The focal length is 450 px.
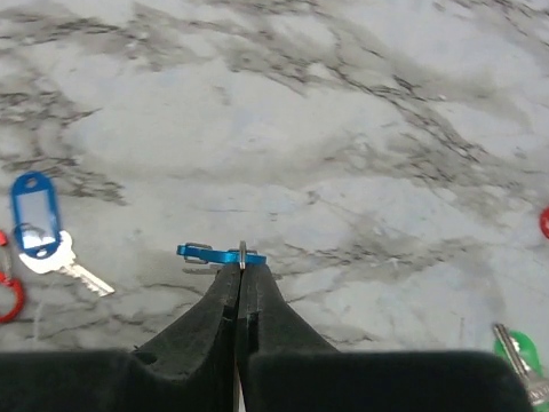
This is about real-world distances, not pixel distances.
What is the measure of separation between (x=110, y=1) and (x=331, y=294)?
0.22 meters

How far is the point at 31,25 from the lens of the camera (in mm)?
263

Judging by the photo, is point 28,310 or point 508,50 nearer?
point 28,310

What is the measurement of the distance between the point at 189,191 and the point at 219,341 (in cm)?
17.4

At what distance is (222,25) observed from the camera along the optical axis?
0.27 m

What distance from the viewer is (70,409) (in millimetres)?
31

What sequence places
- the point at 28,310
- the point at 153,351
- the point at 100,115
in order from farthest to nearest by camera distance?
the point at 100,115
the point at 28,310
the point at 153,351

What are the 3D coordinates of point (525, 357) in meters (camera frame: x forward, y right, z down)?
(0.241, 0.135, 0.082)

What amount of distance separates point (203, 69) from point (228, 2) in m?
0.05

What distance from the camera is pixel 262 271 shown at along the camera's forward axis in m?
0.13

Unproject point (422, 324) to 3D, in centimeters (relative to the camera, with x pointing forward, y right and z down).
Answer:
(24.4, 8.0, 6.4)

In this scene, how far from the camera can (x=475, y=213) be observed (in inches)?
10.27

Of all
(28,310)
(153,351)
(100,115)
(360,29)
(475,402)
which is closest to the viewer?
(475,402)

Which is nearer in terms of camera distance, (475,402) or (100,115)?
(475,402)

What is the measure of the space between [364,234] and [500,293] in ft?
0.27

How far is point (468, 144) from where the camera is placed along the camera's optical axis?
0.27m

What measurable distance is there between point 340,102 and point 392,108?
3.2 centimetres

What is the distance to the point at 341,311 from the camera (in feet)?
0.79

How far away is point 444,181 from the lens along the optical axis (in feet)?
0.87

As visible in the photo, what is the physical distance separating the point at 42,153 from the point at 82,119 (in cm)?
2.9

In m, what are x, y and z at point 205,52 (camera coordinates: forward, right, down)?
(0.269, -0.041, -0.091)

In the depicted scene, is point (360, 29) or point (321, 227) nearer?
point (321, 227)

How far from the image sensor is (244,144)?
0.26 metres
